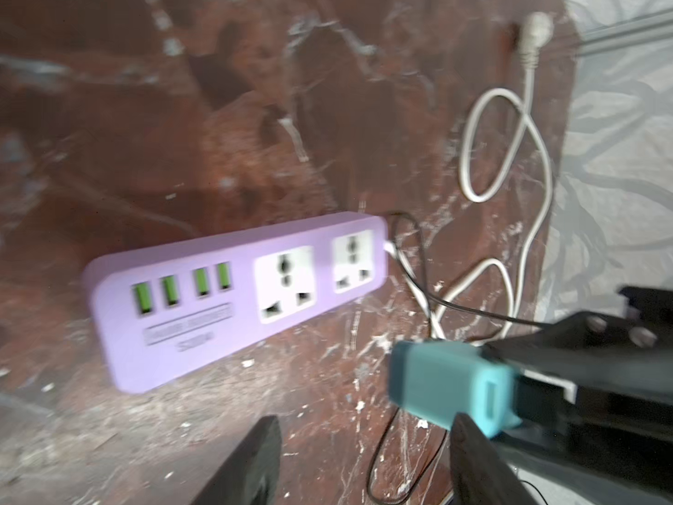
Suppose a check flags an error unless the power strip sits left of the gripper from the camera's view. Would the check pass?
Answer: Yes.
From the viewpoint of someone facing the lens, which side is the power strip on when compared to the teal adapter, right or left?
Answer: Right.
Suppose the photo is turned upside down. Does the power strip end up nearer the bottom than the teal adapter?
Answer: Yes.
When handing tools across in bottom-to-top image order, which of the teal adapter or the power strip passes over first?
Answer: The teal adapter.
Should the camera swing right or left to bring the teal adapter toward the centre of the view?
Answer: Right.
